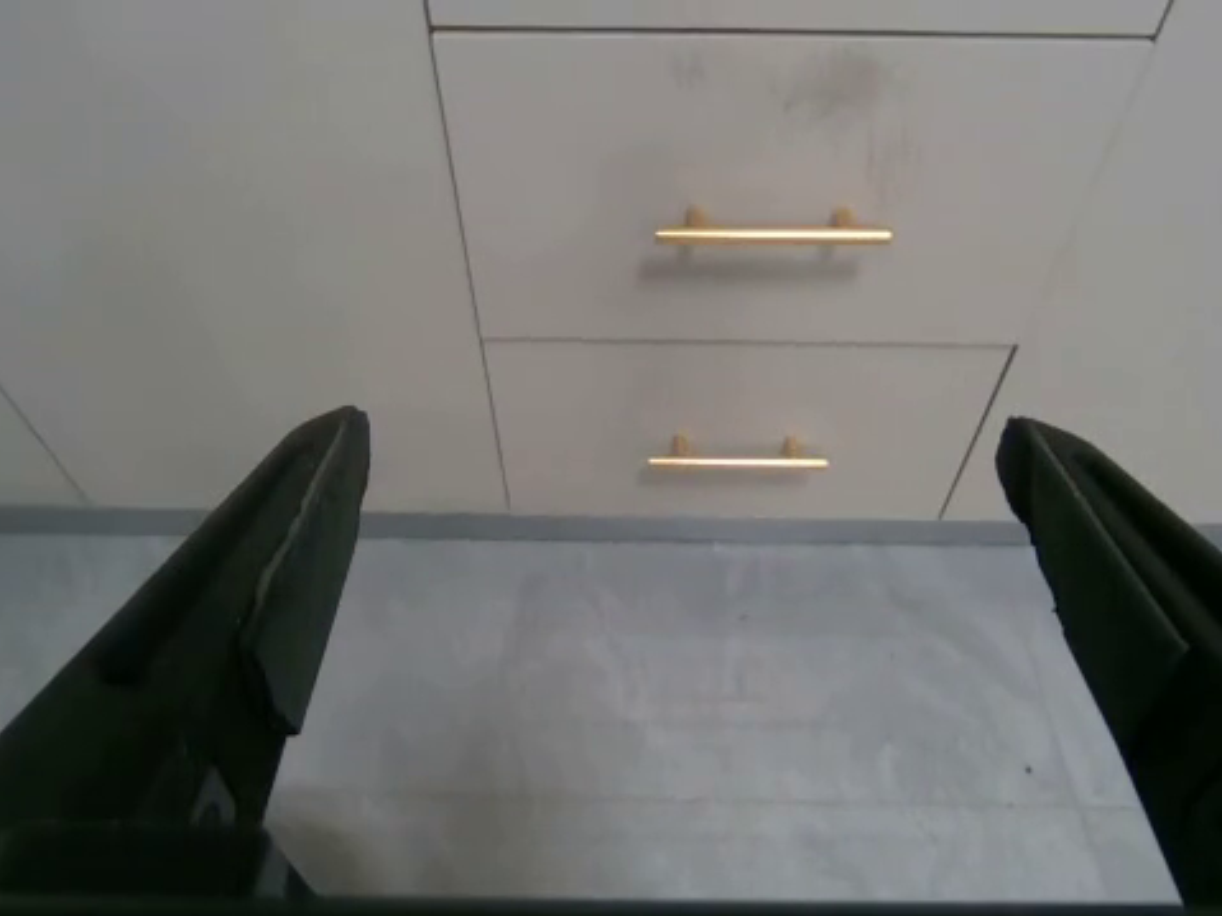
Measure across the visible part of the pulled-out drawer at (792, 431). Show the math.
True size: about 41.4 cm
Opposite edges: (497, 427), (972, 434)
Apparent size = sqrt((972 - 497)^2 + (434 - 427)^2) = 475 px
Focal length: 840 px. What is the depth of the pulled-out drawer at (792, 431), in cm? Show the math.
Depth = focal length * true size / apparent size = 840 * 41.4 / 475 = 73.2 cm
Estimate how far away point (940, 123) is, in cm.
51.1
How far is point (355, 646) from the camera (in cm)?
80.8
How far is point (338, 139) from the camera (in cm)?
51.5
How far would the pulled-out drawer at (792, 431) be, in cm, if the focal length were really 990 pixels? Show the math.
Depth = focal length * true size / apparent size = 990 * 41.4 / 475 = 86.3 cm
